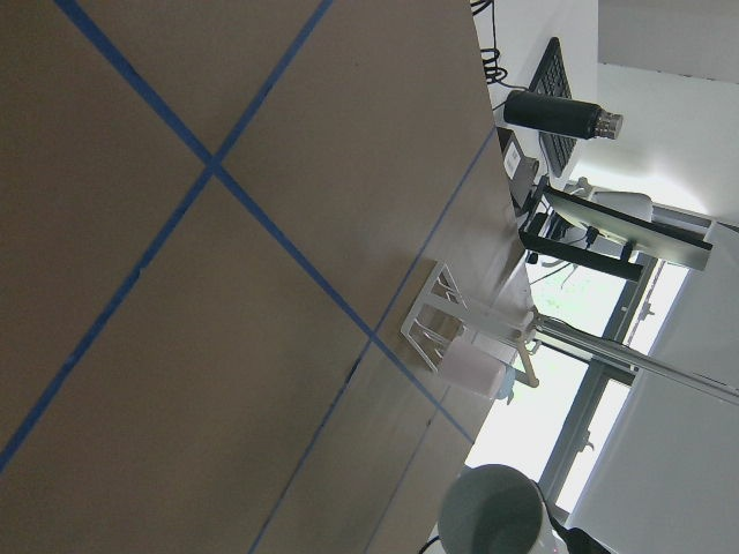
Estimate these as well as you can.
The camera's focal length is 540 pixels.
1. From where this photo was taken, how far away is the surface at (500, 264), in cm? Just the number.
113.0
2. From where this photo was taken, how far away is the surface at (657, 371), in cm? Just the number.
133.3
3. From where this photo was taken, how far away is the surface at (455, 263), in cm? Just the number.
93.2
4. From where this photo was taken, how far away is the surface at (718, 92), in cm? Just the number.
207.4
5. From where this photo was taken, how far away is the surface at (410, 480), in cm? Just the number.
112.8
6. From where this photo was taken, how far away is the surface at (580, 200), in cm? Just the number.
105.8
